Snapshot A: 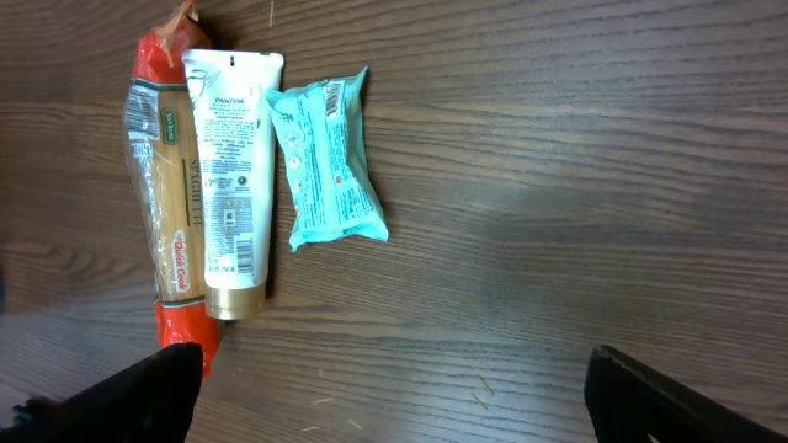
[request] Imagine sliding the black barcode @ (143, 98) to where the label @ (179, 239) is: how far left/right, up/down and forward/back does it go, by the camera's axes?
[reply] Right 0.020 metres / down 0.110 metres / forward 0.016 metres
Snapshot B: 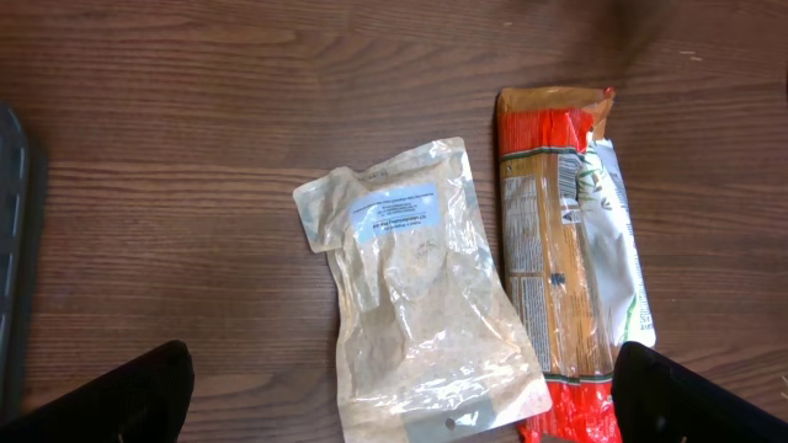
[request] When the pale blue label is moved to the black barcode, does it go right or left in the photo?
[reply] Right
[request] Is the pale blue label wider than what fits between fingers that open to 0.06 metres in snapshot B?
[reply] No
